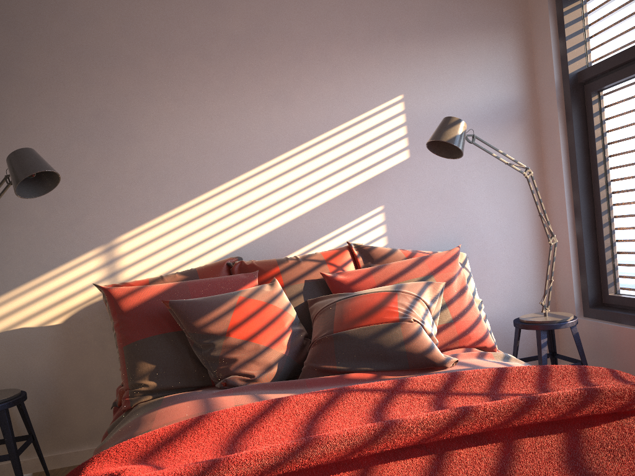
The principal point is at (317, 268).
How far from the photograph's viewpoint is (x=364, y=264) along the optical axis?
299 centimetres

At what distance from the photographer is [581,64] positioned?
126 inches

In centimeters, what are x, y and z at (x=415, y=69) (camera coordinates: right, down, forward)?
(59, -119, 329)

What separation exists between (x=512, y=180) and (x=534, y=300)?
77 cm

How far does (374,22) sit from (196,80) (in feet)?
3.60

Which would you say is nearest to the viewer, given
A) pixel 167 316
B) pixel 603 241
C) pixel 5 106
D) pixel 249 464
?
pixel 249 464

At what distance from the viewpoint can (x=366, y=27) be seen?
3221mm

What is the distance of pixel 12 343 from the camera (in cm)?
293

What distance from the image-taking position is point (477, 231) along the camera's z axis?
3.40 metres

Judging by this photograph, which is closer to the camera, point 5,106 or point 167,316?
point 167,316

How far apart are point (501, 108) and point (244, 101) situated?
158 centimetres

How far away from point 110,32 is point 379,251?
188 centimetres

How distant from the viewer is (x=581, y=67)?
3.21m

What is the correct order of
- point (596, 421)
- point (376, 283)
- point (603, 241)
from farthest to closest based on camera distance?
point (603, 241)
point (376, 283)
point (596, 421)

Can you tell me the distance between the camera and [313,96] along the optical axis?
3.18 metres

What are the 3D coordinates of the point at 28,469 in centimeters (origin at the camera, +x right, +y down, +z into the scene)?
(-155, 108, 295)

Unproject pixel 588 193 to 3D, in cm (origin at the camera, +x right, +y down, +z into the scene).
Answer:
(161, -44, 325)

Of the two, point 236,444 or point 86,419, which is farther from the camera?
point 86,419

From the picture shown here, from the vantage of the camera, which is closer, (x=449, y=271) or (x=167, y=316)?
(x=167, y=316)

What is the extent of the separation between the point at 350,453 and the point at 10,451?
2.07 m

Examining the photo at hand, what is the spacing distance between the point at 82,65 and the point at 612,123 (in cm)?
293

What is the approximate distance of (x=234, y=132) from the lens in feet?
10.2

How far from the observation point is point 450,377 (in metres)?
1.64
